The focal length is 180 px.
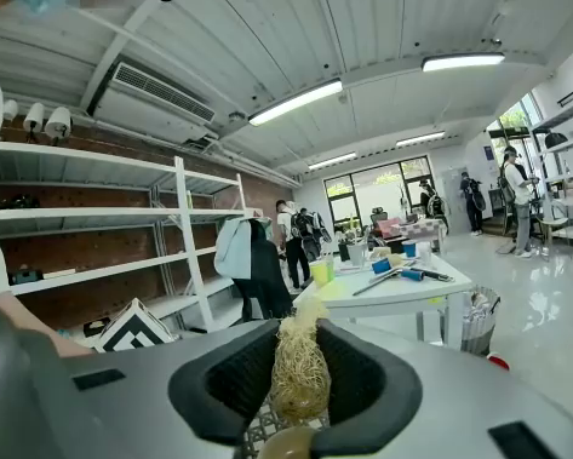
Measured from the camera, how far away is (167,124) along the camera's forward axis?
1809 mm

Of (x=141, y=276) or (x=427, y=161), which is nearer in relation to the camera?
(x=141, y=276)

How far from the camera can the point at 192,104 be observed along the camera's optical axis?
172.5cm

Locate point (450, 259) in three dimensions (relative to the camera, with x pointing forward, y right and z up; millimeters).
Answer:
(2423, 2780, -527)

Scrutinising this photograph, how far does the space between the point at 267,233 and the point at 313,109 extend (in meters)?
2.523

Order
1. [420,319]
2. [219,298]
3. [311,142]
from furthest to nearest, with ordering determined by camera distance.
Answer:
[311,142] > [219,298] > [420,319]

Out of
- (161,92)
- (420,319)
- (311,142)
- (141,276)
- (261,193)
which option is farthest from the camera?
(261,193)

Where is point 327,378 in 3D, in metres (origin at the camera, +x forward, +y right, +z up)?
(0.083, 0.022, -0.082)

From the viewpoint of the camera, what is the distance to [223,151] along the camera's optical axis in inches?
108.95

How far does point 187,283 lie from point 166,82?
237.7cm

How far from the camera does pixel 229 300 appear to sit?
8.486 feet

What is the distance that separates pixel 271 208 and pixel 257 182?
2.558 feet

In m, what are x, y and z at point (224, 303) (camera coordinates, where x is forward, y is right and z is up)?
(2.510, -0.910, -1.077)

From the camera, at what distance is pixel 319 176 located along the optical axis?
515.6 cm

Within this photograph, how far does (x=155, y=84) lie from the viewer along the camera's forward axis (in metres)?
1.275

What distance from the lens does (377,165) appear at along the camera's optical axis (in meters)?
4.469

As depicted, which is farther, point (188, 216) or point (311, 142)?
point (311, 142)

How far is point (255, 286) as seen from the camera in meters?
1.152

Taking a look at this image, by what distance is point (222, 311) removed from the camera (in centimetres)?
219.5

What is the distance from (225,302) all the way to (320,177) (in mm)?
4119

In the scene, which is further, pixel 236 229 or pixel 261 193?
pixel 261 193

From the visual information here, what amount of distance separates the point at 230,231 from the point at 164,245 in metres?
1.372

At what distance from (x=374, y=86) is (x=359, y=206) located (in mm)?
3103
